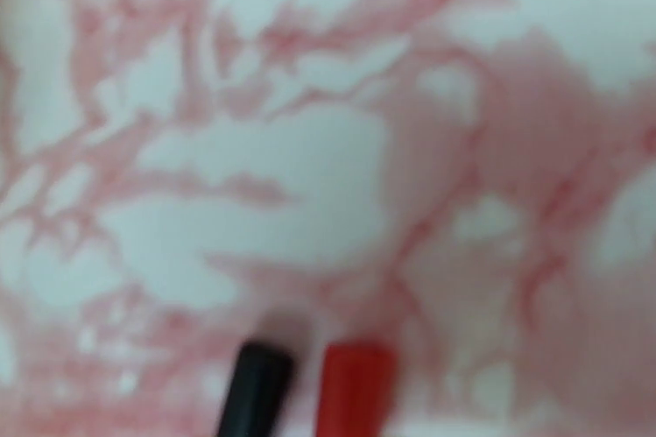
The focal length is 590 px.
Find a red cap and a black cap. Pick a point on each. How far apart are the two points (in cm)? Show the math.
Red cap: at (359, 374), depth ≈ 13.0 cm
Black cap: at (262, 371), depth ≈ 13.8 cm
Offset across the image ≈ 2.3 cm
Depth offset = 13.8 - 13.0 = 0.8 cm
Straight-line distance = √(offset across the image² + depth offset²) = √(2.3² + 0.8²) = 2.4 cm
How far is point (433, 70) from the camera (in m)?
0.15
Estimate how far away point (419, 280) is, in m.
0.14
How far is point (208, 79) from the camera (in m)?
0.17
